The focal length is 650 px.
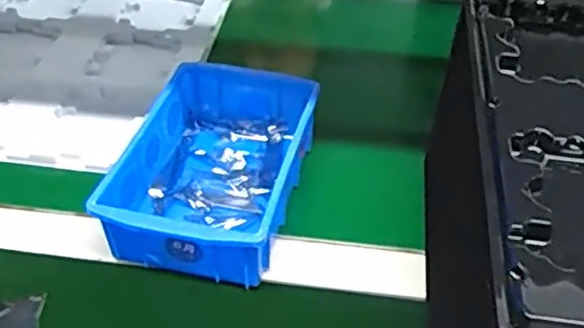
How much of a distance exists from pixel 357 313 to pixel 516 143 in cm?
18.6

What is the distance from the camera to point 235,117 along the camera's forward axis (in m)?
0.62

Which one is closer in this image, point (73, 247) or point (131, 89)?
point (73, 247)

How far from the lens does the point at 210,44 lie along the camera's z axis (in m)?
0.74

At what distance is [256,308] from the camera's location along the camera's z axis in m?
0.47

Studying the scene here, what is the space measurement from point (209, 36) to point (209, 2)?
6.5 centimetres

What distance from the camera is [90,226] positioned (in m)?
0.54

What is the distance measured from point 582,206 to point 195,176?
32.8 cm

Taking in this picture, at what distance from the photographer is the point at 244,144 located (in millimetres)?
605

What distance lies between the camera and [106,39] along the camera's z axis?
72.7cm

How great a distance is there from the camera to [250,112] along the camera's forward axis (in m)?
0.62

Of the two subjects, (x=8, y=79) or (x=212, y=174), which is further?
(x=8, y=79)

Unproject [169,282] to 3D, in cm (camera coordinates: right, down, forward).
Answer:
(-9.3, 9.0, 49.0)

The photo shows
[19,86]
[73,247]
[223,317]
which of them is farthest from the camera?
[19,86]

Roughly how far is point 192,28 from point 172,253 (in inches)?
13.52

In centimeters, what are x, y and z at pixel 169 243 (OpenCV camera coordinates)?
(-9.0, 5.8, 47.5)

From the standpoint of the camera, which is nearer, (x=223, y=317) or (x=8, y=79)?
(x=223, y=317)

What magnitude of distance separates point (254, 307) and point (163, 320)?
66 mm

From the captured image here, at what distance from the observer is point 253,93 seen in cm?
60.7

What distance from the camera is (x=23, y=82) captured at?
2.214 feet

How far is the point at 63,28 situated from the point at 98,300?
38.9 centimetres

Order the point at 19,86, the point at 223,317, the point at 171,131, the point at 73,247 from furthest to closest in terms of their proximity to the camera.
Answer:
the point at 19,86 > the point at 171,131 > the point at 73,247 > the point at 223,317

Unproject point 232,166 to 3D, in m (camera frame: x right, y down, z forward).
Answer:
(-0.053, 0.002, 0.580)
